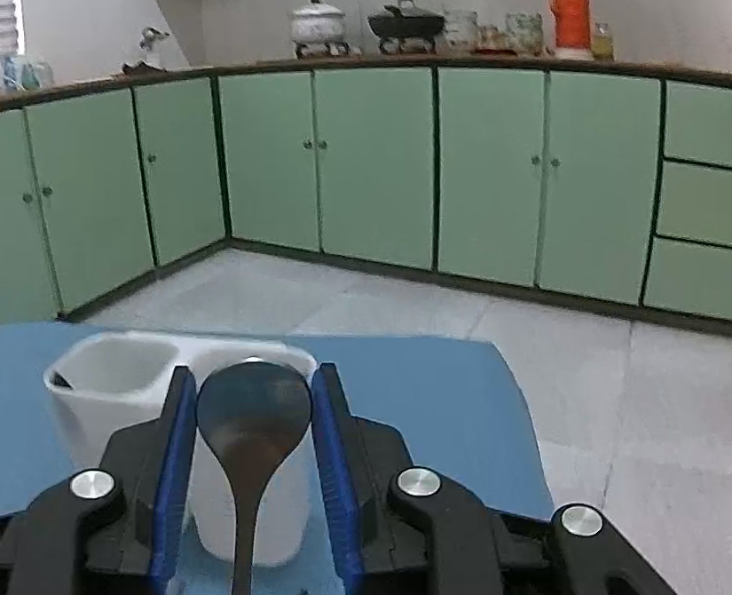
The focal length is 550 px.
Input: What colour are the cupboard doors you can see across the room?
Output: Light green
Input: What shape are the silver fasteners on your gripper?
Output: Round
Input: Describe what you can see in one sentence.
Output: My gripper is holding a metal spoon upside-down by its bowl end in front of a white two-compartment holder on a blue surface, with kitchen cabinets and a counter of pots and jars in the background.
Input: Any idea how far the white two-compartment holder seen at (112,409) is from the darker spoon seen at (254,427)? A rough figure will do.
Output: 8 inches.
